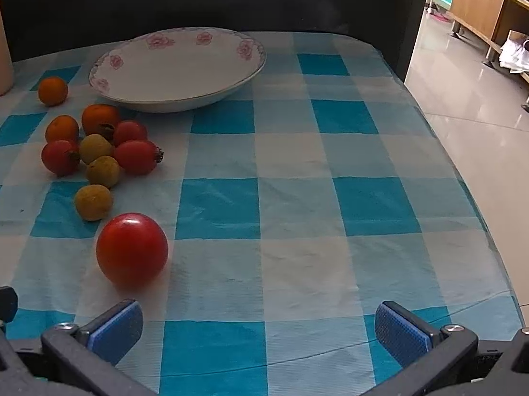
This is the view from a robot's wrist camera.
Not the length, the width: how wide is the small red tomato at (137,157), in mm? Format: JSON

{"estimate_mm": 29}

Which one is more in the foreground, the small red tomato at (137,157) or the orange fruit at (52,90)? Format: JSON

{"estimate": "small red tomato"}

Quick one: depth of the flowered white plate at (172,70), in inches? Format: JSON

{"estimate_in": 14.0}

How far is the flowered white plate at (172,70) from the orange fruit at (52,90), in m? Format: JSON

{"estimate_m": 0.133}

